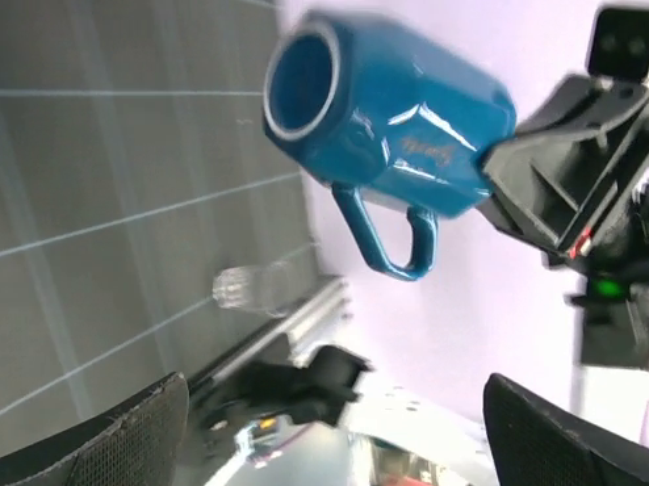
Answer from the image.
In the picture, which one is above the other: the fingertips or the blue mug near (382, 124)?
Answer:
the blue mug near (382, 124)
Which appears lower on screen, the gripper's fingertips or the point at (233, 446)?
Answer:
the point at (233, 446)
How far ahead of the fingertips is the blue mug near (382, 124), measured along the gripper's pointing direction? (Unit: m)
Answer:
0.111
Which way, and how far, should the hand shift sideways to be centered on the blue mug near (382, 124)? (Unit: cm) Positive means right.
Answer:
+1.9
